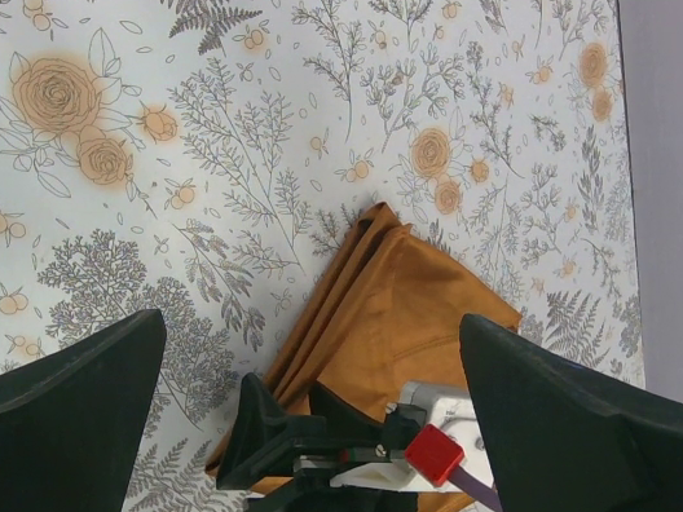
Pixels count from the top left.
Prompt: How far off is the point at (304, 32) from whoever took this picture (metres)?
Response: 0.336 metres

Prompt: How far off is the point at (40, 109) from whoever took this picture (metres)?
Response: 0.269 metres

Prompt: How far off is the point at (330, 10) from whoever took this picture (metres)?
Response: 0.342 metres

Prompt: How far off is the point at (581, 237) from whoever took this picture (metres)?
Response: 0.527 metres

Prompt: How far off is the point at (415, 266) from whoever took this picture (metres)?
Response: 0.395 metres

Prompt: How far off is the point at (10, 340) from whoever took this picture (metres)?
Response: 0.283 metres

